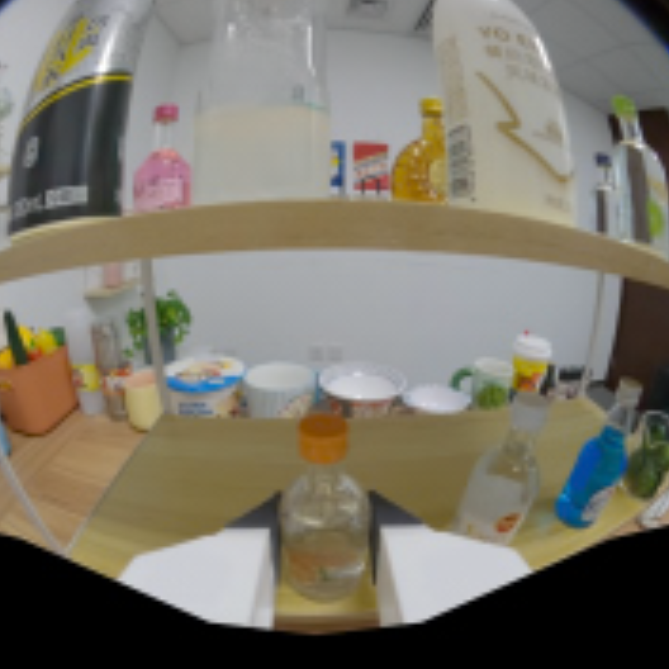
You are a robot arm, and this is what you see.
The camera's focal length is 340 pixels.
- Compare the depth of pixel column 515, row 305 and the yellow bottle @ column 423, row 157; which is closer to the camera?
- the yellow bottle @ column 423, row 157
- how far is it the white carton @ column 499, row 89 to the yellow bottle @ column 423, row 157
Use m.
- 0.114 metres
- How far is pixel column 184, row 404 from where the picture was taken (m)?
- 0.479 metres
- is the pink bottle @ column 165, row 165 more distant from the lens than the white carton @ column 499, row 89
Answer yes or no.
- yes
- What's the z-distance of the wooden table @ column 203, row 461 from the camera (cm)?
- 22.9 centimetres
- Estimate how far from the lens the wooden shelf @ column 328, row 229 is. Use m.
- 0.068 metres
